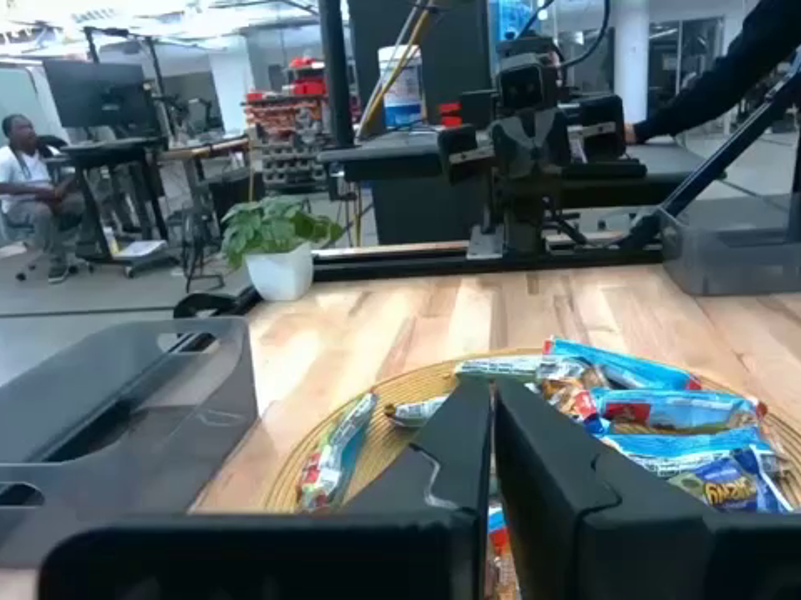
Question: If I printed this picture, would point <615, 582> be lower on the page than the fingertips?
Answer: Yes.

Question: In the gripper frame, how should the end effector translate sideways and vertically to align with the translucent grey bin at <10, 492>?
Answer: 26.5 centimeters to the left; 15.7 centimeters down.

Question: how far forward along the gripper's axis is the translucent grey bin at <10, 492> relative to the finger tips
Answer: 16.2 centimeters.

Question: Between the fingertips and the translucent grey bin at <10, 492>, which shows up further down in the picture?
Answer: The translucent grey bin at <10, 492>.

